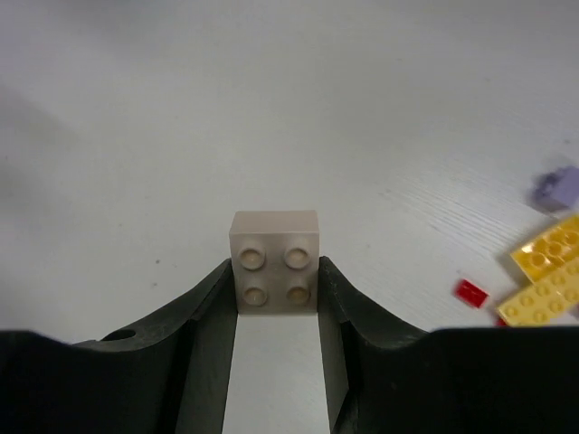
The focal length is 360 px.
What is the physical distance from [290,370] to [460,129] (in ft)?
0.97

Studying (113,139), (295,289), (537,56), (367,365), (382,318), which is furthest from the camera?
(113,139)

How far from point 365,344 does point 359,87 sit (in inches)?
14.12

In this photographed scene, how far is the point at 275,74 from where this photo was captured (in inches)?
15.79

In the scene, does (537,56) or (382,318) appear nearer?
(382,318)

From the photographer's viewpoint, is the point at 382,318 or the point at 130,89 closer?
the point at 382,318

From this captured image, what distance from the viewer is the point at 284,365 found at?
368 millimetres

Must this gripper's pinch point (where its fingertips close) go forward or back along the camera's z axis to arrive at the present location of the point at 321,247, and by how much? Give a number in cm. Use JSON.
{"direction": "forward", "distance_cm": 22.1}

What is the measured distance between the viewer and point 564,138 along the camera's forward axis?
0.32m

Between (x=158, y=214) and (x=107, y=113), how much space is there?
0.511 feet

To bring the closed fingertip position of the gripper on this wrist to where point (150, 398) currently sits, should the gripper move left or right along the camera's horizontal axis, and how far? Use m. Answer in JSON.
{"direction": "left", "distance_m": 0.017}

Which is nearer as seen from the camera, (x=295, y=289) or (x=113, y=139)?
(x=295, y=289)

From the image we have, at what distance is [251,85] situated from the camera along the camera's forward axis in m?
0.41

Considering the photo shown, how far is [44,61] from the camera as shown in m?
0.49

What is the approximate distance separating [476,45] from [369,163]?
156 mm

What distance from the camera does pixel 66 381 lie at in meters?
0.04

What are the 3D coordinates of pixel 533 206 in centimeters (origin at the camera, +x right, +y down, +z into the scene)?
(22.2, -1.2, 32.5)

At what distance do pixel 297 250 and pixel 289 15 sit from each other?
1.214 ft

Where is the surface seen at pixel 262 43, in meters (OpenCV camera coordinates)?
(-0.033, -0.202, 0.409)

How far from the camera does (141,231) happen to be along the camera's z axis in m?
0.42

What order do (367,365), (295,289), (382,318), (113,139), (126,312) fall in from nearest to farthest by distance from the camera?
1. (367,365)
2. (382,318)
3. (295,289)
4. (126,312)
5. (113,139)

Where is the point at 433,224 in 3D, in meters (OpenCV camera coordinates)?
(0.138, 0.005, 0.345)

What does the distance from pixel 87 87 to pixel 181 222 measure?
23.4 centimetres

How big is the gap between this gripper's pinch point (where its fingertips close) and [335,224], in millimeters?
226

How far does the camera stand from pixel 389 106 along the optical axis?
0.37 metres

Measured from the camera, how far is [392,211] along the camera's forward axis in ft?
1.17

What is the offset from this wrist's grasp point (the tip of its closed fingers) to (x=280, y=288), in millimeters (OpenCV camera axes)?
(1, 6, -19)
